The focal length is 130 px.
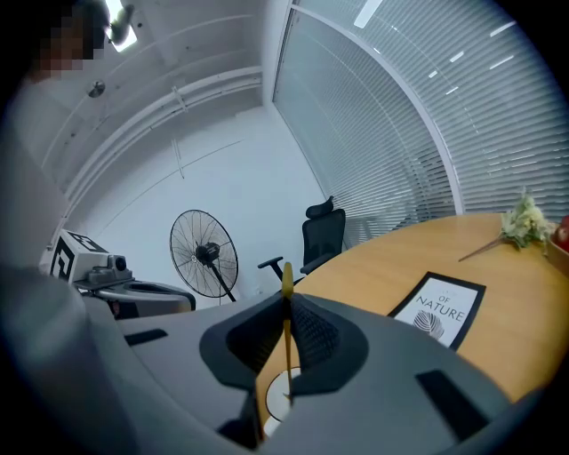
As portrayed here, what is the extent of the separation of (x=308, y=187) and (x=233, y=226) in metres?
0.875

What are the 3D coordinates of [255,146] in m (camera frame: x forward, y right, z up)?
(1.373, -0.362, 0.931)

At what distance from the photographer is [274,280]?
142.8 cm

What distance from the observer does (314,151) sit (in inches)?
43.51

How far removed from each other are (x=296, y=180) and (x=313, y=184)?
0.197 meters

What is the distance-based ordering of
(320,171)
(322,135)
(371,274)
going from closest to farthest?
(371,274)
(322,135)
(320,171)

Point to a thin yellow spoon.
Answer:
[286,334]

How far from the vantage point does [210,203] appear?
132.0cm

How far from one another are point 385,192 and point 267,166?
1.156 meters

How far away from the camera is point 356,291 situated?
1.098 feet

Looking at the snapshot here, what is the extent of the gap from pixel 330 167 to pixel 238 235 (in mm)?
1091

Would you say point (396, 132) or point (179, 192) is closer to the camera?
point (396, 132)

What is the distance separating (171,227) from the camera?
4.115 ft

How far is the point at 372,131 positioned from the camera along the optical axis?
556mm

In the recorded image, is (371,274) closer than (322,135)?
Yes

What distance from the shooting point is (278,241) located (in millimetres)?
1403

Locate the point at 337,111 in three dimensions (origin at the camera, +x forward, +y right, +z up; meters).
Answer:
(0.669, 0.318, 0.743)

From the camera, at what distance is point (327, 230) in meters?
1.089
